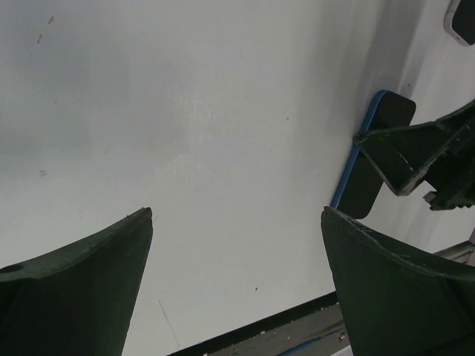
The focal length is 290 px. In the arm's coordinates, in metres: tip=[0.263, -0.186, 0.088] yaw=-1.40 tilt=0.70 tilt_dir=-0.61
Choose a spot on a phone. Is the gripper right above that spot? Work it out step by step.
Phone: pixel (459, 24)
Spot straight below the gripper: (181, 163)
Gap right in the picture ≈ 0.313 m
Gap up in the picture ≈ 0.098 m
Picture right, in the arm's axes = (cos(yaw), sin(yaw)) = (cos(-1.40), sin(-1.40)) = (0.170, -0.985)
Picture up, in the arm's axes = (-sin(yaw), cos(yaw)) = (0.985, 0.170)
Move = gap right × picture right + gap up × picture up = 0.313 × (0.170, -0.985) + 0.098 × (0.985, 0.170) = (0.150, -0.292) m
Target = tip + move = (0.263, -0.186) + (0.150, -0.292) = (0.413, -0.478) m
Length of the move = √(0.150² + (-0.292)²) = 0.328 m
Lined up (within 0.02 m)? 0.328 ≥ 0.02, so no
